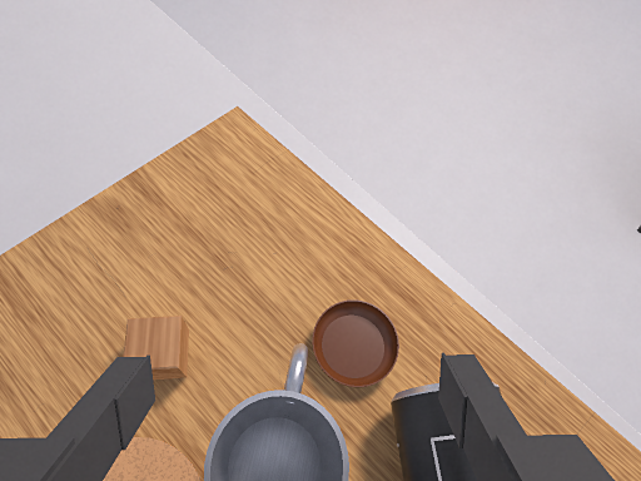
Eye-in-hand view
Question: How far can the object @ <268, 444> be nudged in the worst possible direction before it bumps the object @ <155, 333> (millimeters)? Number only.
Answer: 55

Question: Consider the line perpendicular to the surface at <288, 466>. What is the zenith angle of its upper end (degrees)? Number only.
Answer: 0

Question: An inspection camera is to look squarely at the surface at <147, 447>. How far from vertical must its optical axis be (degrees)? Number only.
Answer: 0

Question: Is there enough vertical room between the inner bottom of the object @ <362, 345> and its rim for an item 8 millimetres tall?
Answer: Yes

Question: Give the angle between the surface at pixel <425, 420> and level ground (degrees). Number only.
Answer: 45

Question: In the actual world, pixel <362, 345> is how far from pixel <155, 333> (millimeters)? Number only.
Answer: 156

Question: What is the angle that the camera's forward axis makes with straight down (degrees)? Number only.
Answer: 28

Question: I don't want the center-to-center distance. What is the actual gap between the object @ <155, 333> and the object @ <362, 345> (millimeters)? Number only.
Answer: 94

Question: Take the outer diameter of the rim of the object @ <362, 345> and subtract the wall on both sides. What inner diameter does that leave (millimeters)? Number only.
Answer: 66

